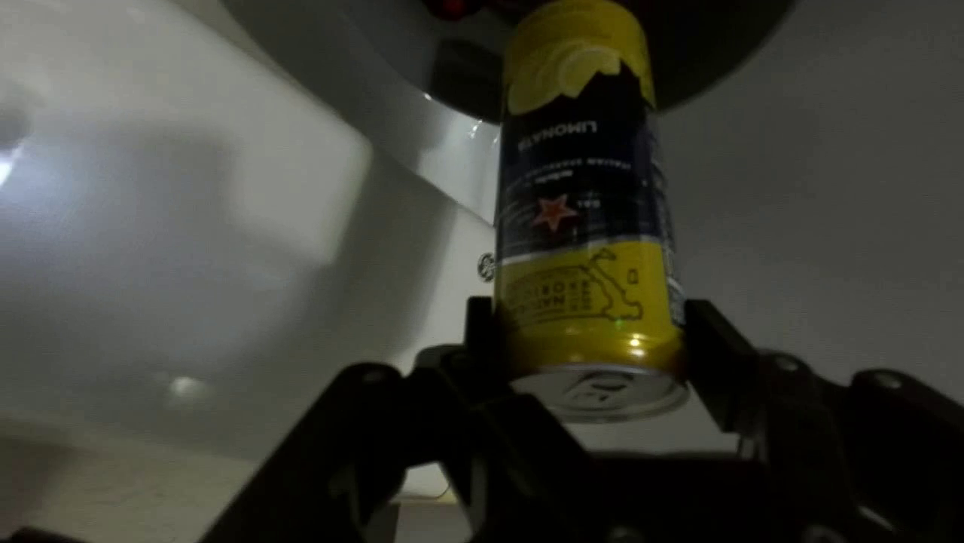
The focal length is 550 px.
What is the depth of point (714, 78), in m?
0.227
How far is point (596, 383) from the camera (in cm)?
14.6
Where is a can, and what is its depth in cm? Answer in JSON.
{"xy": [587, 285], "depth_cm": 14.6}
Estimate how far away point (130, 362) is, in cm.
20.7
